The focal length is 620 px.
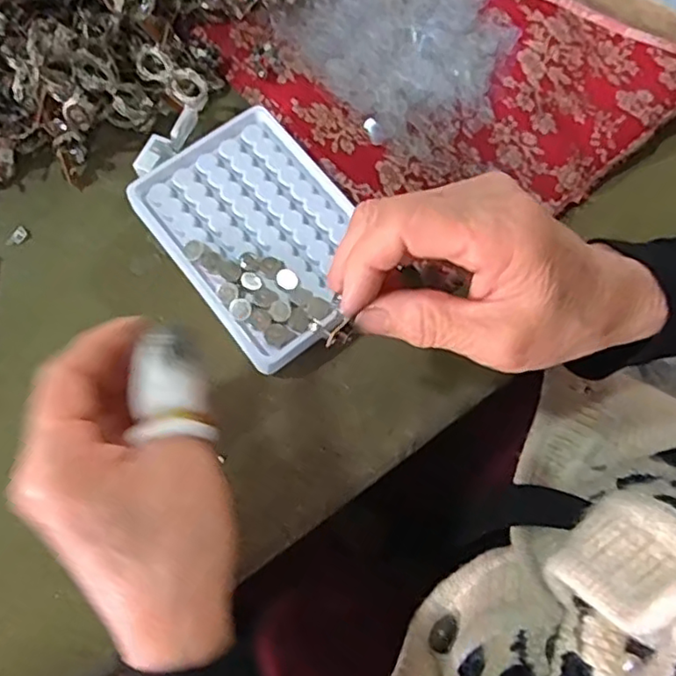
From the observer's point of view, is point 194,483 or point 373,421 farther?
point 373,421

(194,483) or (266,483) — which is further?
(266,483)

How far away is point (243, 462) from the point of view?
1.067 ft

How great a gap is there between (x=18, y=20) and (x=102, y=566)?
298mm

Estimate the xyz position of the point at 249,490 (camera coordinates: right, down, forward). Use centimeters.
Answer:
(-4.6, 8.0, 32.1)

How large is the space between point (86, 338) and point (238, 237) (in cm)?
11.9

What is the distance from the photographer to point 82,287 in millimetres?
350

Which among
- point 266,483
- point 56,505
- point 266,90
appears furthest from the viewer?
point 266,90

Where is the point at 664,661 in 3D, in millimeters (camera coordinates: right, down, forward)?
(103, 103, 203)

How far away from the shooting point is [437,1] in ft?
1.340

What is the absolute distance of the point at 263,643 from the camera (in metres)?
0.343

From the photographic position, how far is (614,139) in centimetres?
38.5

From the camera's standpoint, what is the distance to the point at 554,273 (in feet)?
0.739

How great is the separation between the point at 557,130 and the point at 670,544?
25.0 cm

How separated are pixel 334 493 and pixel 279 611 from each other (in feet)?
0.309

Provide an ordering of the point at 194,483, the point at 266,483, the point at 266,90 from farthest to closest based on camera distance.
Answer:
1. the point at 266,90
2. the point at 266,483
3. the point at 194,483

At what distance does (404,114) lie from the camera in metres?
0.387

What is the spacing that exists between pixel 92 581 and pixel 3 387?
164 millimetres

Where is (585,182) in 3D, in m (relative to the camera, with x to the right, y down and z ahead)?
(0.148, -0.093, 0.382)

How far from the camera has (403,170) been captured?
0.376 metres

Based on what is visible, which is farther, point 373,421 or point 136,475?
point 373,421

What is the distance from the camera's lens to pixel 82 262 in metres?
0.354

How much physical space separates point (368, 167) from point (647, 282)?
6.93 inches
